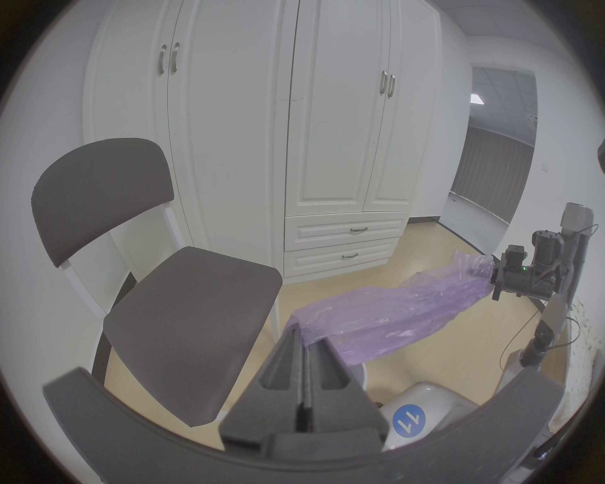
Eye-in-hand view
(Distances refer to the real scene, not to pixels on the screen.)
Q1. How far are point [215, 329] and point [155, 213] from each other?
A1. ~52.5cm

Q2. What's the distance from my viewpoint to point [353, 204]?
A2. ~75.0cm

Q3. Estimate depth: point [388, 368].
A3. ~55.3cm

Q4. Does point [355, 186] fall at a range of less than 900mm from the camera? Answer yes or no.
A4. yes

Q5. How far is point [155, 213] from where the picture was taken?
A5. ~48.4cm

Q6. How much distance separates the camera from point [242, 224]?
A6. ~63.9cm

